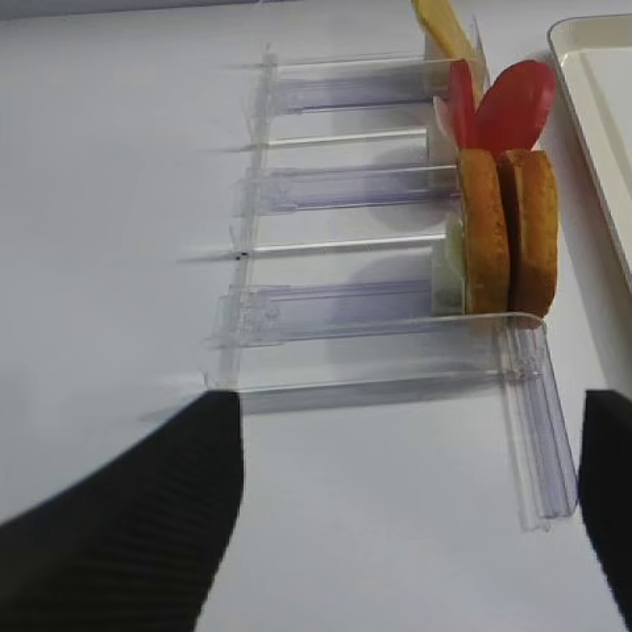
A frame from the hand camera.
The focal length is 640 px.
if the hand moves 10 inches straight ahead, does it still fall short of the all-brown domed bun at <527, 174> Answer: no
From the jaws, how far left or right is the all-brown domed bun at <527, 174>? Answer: For the all-brown domed bun at <527, 174>: 2.3 inches to the right.
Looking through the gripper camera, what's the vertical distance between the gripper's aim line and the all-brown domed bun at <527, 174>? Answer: That's 0.3 inches up, gripper frame.
